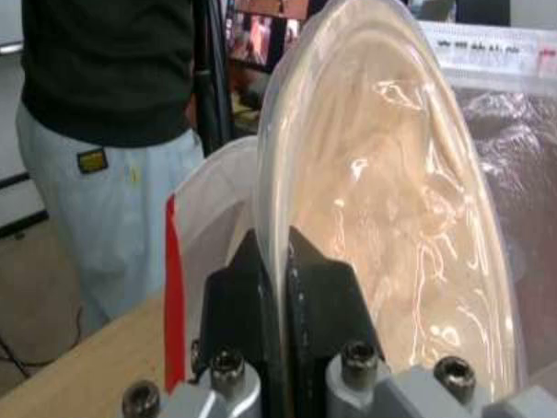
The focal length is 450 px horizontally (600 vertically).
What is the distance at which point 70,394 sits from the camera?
0.477 meters

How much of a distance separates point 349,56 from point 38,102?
0.706m

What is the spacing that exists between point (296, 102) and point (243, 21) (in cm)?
164.6

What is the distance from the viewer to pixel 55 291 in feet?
6.314

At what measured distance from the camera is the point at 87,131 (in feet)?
2.373

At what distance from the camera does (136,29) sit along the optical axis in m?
0.695

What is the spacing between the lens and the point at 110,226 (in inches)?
30.63

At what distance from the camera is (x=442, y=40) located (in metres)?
0.354

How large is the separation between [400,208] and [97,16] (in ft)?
1.980

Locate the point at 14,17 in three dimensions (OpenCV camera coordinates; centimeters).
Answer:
(-125.6, -68.3, 200.1)

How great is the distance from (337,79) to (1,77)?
2483mm

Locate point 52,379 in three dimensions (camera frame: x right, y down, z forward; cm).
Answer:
(-26.6, 15.1, 49.1)

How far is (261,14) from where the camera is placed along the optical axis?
167.9cm

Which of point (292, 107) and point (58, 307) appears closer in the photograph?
point (292, 107)

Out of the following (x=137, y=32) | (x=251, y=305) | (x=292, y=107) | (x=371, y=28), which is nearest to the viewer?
(x=251, y=305)

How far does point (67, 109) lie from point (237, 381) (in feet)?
2.377

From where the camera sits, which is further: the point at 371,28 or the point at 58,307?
the point at 58,307

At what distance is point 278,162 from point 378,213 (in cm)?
9.2

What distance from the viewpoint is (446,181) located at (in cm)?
23.4

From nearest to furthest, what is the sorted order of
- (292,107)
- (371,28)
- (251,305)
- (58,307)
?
(251,305) → (292,107) → (371,28) → (58,307)

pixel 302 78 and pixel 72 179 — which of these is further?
pixel 72 179

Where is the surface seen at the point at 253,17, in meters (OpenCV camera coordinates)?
(-0.098, -0.543, 1.694)

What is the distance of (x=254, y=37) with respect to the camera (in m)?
1.722
